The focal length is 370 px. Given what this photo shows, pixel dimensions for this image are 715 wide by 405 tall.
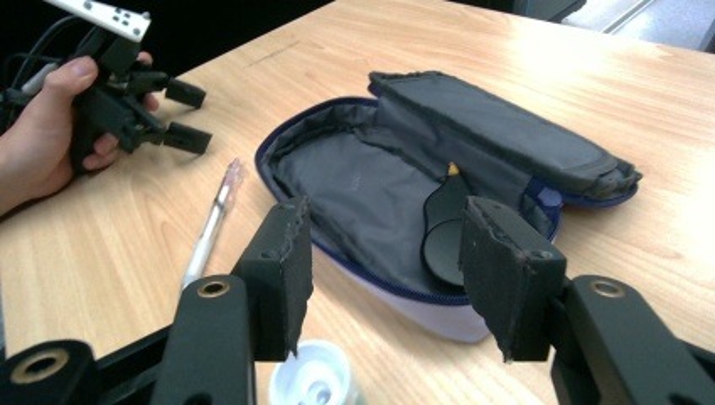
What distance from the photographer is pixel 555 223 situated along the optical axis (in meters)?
0.204

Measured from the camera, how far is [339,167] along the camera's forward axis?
0.993 ft

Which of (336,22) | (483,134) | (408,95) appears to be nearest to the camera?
(483,134)

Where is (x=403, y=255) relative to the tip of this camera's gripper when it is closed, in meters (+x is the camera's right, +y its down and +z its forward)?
(0.022, 0.028, 0.126)

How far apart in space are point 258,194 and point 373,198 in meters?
0.103

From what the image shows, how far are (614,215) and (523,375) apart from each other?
13.0 centimetres

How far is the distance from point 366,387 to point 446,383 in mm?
42

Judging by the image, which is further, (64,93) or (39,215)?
(39,215)

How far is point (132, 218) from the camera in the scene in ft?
1.051

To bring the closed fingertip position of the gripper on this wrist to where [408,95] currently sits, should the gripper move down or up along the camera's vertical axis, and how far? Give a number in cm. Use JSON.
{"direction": "up", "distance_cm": 9.2}

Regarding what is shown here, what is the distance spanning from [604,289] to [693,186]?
26.0cm

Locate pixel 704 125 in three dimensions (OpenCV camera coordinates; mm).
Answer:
(269, -59, 282)

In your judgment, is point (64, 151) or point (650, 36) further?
point (650, 36)

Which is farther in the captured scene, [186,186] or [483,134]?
[186,186]

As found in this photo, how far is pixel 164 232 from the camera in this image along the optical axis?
30.2 cm

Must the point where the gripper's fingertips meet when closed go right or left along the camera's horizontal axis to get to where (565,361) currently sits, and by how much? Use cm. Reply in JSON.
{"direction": "right", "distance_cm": 2.9}

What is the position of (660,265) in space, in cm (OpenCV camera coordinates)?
(17.8, 3.7, 21.4)

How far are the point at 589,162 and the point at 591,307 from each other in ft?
0.694

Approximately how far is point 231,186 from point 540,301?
287mm

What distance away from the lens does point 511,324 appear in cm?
7.3

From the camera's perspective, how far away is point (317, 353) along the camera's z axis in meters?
0.121

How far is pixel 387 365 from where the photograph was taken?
20.1cm

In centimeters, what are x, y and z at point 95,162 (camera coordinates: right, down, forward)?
(-26.0, -3.9, 36.2)

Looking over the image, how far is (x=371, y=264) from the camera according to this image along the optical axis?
23.7 cm

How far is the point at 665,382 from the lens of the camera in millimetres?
47

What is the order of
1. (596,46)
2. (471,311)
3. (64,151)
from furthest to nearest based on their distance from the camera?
(596,46) > (64,151) > (471,311)

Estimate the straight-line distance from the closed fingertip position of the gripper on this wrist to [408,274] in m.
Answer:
0.124
